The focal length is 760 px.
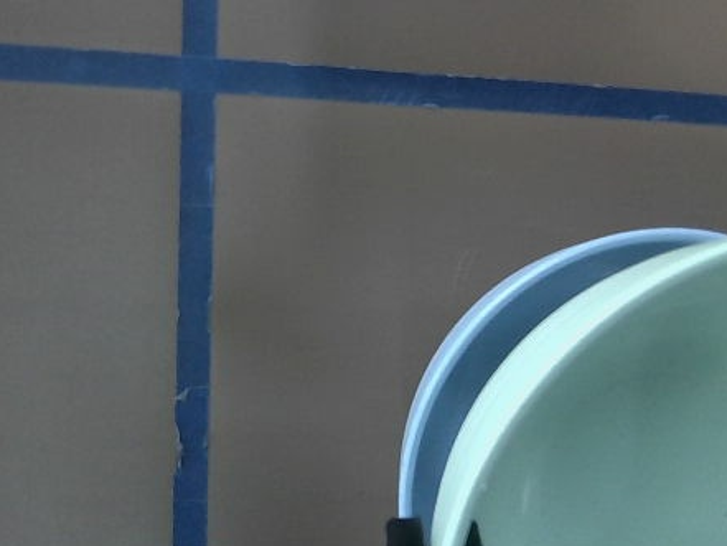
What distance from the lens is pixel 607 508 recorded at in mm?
178

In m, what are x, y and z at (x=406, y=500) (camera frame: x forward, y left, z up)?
(0.194, -0.011, -0.058)

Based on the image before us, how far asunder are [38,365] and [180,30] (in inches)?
4.12

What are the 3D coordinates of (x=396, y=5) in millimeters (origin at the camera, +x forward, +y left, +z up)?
(226, -10, 78)

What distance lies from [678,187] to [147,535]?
20.0cm

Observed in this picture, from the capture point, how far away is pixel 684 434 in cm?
17.6

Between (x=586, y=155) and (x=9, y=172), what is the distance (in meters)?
0.170

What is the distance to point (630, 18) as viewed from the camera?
23.7cm

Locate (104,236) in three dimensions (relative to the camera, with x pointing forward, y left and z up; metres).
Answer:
(0.221, 0.075, 0.010)

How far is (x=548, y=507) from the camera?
17.5cm

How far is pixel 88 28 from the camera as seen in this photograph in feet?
0.702

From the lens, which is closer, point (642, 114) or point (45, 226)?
point (45, 226)

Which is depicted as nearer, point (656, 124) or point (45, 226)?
point (45, 226)

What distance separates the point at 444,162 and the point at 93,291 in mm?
111

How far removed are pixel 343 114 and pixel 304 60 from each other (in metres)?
0.019

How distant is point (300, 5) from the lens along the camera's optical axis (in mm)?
222

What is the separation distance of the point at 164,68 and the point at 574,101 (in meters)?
0.123

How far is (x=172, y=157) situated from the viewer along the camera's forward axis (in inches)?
8.72

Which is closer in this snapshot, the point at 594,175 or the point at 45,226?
the point at 45,226

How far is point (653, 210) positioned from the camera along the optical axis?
245mm

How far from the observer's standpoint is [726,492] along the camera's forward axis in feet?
0.584
